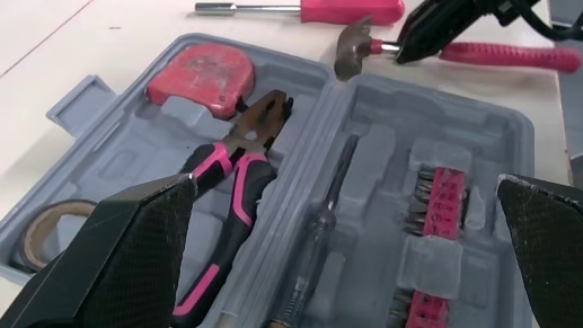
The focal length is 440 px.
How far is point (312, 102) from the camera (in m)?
0.283
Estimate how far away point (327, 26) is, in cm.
36.6
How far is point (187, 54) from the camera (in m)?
0.301
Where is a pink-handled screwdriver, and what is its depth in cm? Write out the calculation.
Location: (333, 9)
Endpoints: (195, 5), (404, 10)
Size in the image = sqrt((404 - 195)**2 + (10 - 5)**2) = 209 px
Real size ~ 17.5 cm
Distance from the camera = focal length * real size / size in the image = 440 * 17.5 / 209 = 36.8 cm
